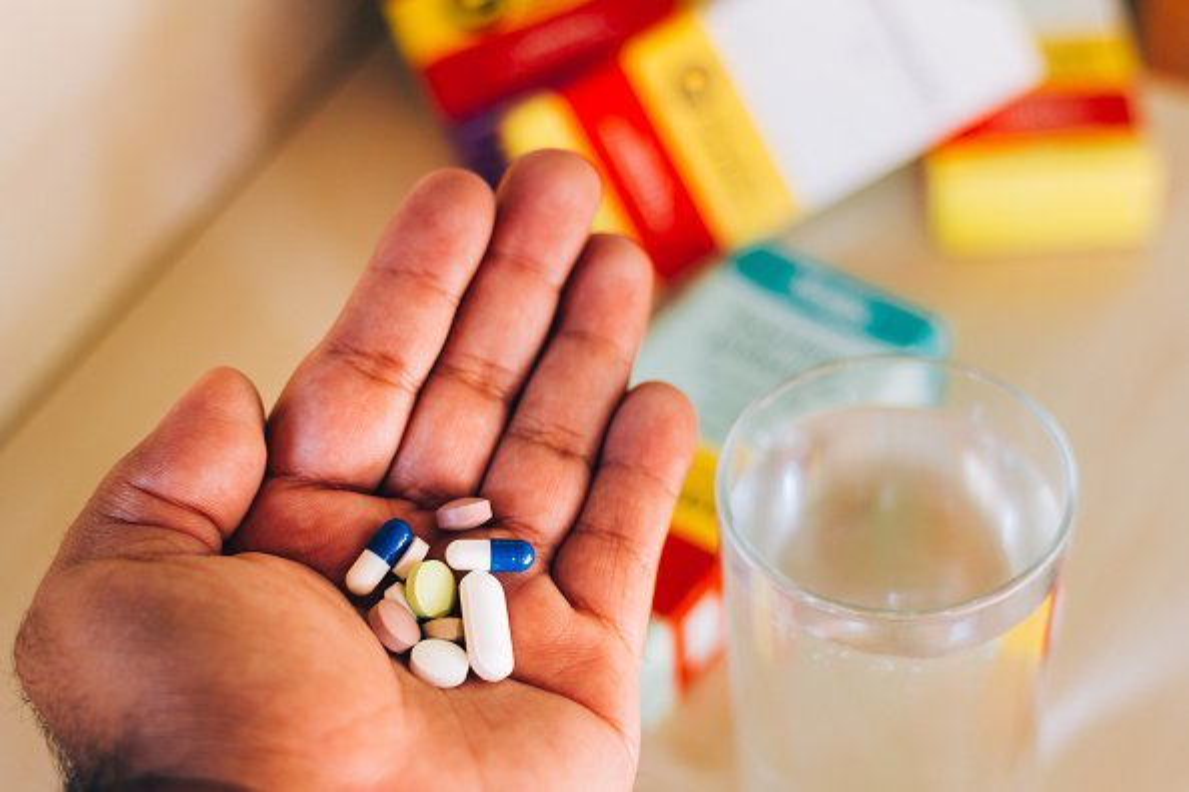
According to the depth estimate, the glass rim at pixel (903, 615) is 46.7 cm from the camera.
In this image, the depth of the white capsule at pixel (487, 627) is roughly 48.1 cm.
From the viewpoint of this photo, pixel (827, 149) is 64.7 cm away.
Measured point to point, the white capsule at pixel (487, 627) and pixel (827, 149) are 21.7 cm apart.
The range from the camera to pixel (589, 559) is 50.1 cm.
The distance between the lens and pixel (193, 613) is 45.7 cm.
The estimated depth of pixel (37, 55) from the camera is 57.0 cm.
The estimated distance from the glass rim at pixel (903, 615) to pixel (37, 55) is 25.0 cm.
